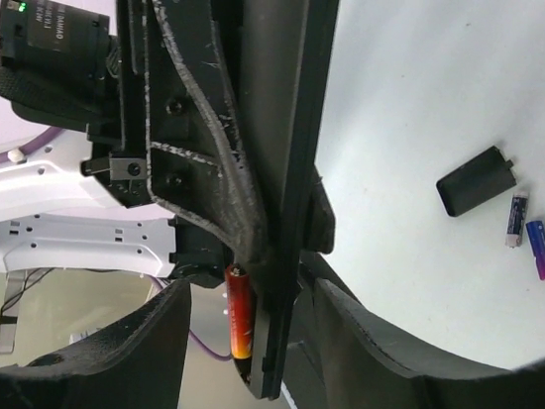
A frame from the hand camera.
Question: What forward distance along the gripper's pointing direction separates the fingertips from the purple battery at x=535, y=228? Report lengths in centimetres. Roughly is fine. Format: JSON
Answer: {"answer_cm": 10}

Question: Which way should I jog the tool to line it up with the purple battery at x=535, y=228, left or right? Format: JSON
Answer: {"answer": "right"}

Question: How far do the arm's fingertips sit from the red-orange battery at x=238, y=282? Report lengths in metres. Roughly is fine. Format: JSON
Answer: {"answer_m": 0.01}

